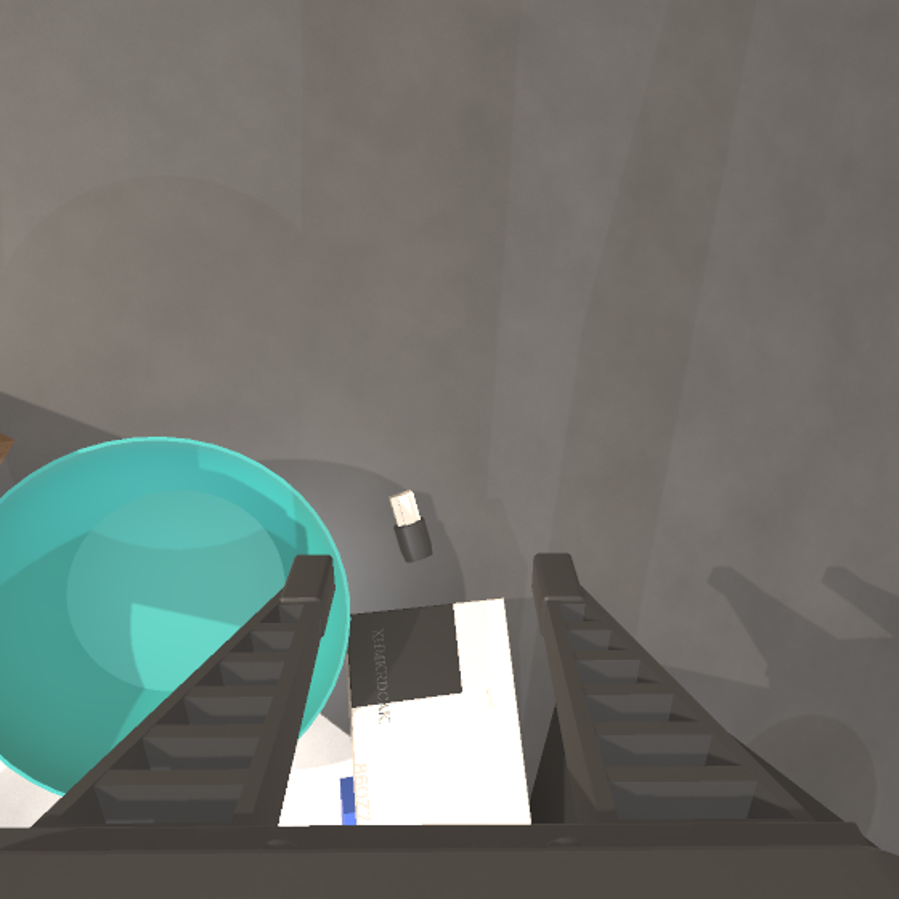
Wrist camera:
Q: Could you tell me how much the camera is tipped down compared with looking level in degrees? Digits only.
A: 76
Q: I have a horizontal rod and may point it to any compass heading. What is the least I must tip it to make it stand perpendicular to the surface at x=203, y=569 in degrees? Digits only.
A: 90
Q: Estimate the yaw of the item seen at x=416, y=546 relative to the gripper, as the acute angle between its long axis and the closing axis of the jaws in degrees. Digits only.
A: 74
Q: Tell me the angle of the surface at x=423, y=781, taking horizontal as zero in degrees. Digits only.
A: 19
